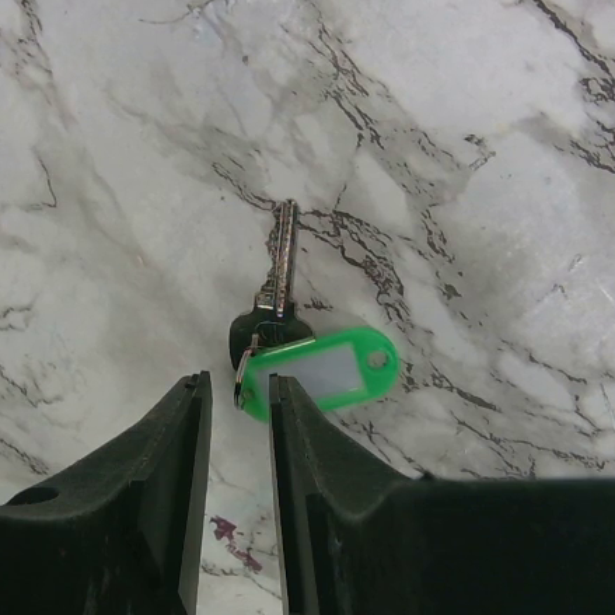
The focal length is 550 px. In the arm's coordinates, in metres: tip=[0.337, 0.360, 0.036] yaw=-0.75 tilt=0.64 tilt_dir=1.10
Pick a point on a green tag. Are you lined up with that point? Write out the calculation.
Green tag: at (346, 369)
Where the gripper would land if it went straight down: (244, 379)
Error right in the picture ≈ 0.028 m
Error up in the picture ≈ 0.005 m
Picture right, in the arm's axes = (cos(yaw), sin(yaw)) = (cos(-0.75), sin(-0.75)) = (0.732, -0.682)
Picture up, in the arm's axes = (-sin(yaw), cos(yaw)) = (0.682, 0.732)
Move = error right × picture right + error up × picture up = 0.028 × (0.732, -0.682) + 0.005 × (0.682, 0.732) = (0.024, -0.015) m
Goal = tip + move = (0.337, 0.360) + (0.024, -0.015) = (0.361, 0.345) m
Length of the move = √(0.024² + (-0.015)²) = 0.028 m
Lined up (within 0.02 m)? 0.028 ≥ 0.02, so no
